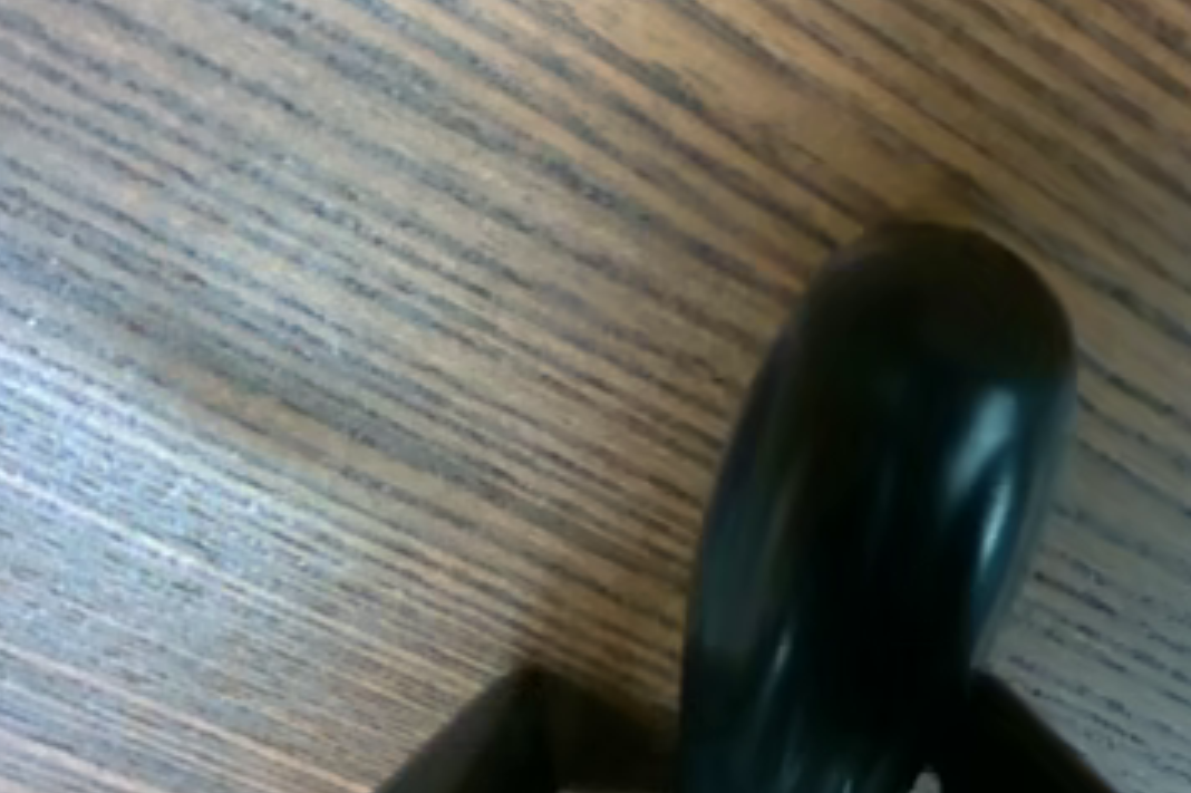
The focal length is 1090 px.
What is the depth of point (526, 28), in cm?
8.1
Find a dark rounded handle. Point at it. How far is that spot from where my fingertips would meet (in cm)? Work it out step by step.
Where the fingertips would meet: at (747, 724), depth: about 9.5 cm
Dark rounded handle: at (884, 476), depth: about 6.3 cm
Ahead = object depth - fingertip depth = 6.3 - 9.5 = -3.2 cm
Right of the fingertips: about 0.8 cm
Down from the fingertips: about -2.6 cm
Straight-line distance = sqrt(ahead^2 + right^2 + down^2) = sqrt((-3.2)^2 + 0.8^2 + (-2.6)^2) = 4.2 cm
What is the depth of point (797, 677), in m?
0.068
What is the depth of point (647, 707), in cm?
9.9
